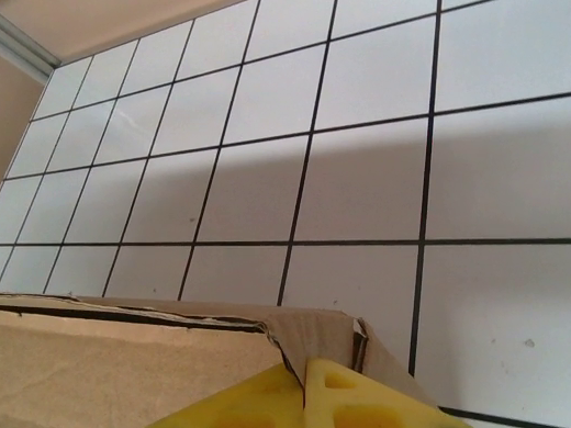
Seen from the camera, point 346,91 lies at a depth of 14.6 in.
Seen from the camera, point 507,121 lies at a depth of 11.3 in.
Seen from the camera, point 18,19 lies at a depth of 26.7 in.
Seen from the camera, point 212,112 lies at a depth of 17.7 in.
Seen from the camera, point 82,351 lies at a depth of 7.7 in.
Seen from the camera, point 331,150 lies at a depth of 13.8 in.
